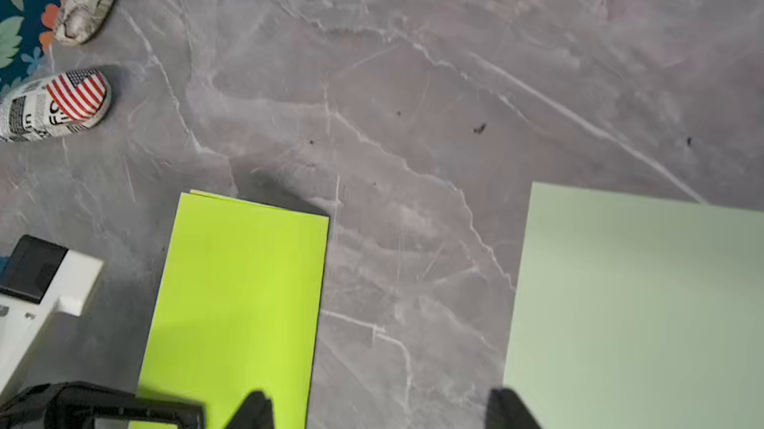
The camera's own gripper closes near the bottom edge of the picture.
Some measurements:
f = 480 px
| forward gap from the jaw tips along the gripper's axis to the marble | 26cm |
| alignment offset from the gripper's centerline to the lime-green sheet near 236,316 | left: 9cm and down: 16cm |
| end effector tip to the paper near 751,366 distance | 25cm |
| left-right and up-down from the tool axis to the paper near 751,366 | right: 20cm and down: 12cm |
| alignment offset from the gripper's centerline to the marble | right: 25cm and up: 1cm |
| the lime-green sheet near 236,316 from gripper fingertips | 26cm |
